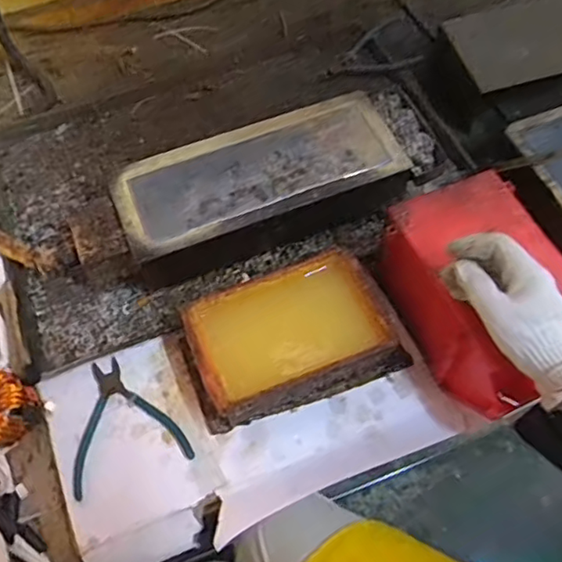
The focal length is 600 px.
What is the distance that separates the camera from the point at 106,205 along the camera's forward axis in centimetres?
70.8

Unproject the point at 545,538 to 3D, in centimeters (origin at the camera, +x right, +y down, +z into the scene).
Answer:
(58.0, 56.3, 130.4)

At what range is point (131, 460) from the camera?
626mm

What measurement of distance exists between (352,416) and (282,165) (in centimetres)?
30.3

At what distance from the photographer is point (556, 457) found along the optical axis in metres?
0.524

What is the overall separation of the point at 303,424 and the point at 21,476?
0.310m

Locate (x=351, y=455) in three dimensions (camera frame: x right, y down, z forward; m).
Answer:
(0.073, 0.181, 0.616)

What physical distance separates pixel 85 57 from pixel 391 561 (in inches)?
33.97

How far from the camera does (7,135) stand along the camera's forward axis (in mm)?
847

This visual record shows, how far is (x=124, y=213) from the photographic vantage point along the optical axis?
2.229ft

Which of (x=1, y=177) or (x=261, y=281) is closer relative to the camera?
(x=261, y=281)

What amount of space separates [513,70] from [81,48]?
0.688m

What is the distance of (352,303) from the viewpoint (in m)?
0.644

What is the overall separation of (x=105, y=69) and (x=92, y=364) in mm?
525

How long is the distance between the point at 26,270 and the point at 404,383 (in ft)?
1.541

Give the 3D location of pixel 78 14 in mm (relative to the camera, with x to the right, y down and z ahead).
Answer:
(-347, -457, 1022)

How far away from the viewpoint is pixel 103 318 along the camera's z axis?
0.708 m

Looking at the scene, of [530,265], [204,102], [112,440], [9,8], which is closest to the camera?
[530,265]

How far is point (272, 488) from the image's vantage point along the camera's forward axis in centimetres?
59.5

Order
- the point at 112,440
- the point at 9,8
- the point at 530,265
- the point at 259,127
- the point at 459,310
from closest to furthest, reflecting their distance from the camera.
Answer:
the point at 530,265
the point at 459,310
the point at 112,440
the point at 259,127
the point at 9,8

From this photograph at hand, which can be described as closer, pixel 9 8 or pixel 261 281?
pixel 261 281

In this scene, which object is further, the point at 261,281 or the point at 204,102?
the point at 204,102

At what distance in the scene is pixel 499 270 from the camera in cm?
52.9
